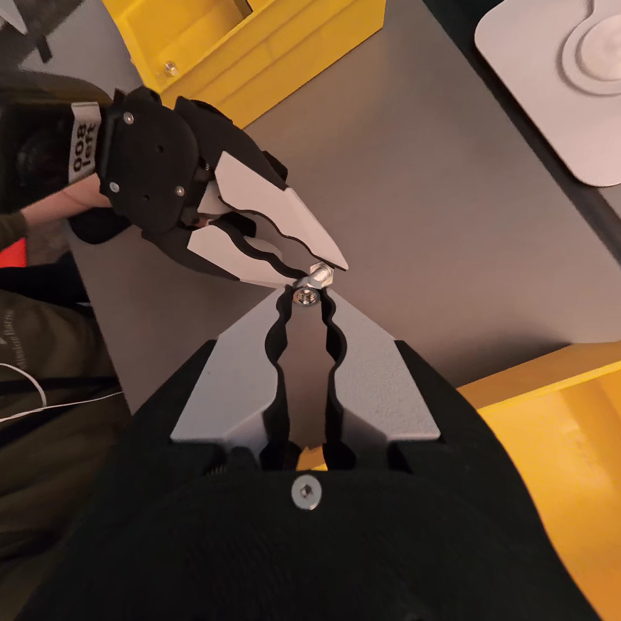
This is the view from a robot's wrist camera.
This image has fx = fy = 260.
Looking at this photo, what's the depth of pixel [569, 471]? ~24.3 cm
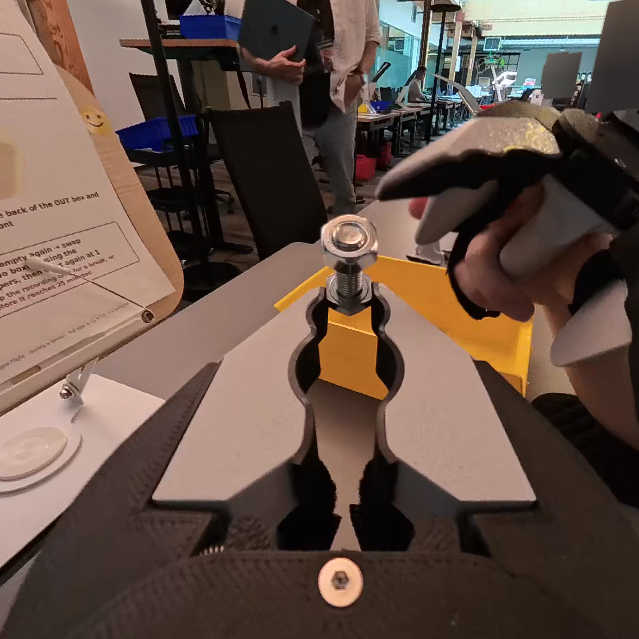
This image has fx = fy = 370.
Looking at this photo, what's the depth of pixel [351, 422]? ~42.3 cm
